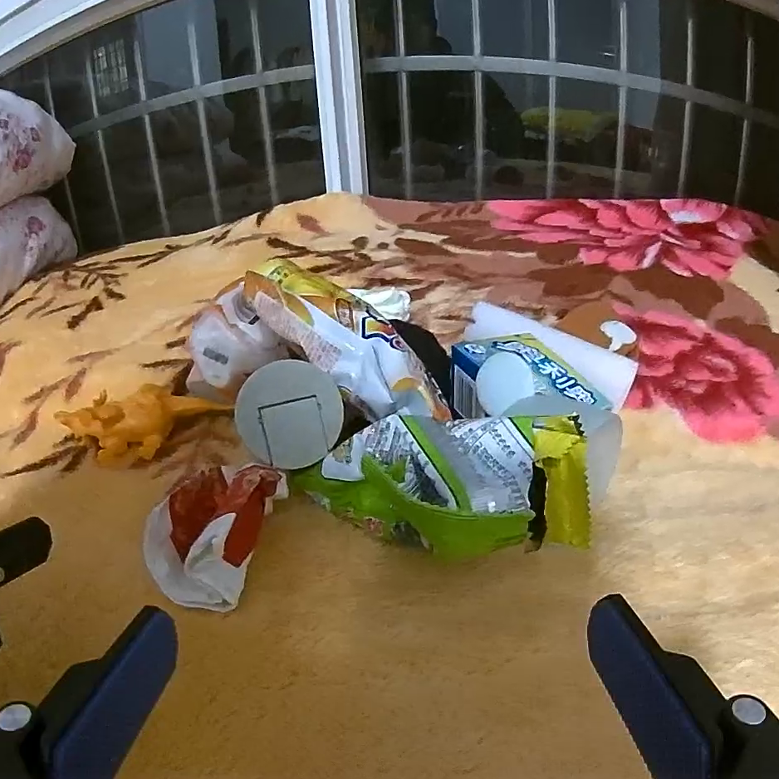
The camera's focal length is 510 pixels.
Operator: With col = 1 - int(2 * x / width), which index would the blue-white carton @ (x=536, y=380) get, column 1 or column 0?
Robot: column 0
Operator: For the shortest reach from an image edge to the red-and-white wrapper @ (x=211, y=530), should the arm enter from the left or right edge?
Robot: left
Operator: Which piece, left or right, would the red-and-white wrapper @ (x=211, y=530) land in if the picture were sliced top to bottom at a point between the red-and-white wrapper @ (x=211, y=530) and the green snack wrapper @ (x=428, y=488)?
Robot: left
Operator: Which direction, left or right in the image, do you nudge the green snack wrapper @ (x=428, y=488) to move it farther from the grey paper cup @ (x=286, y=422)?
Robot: right
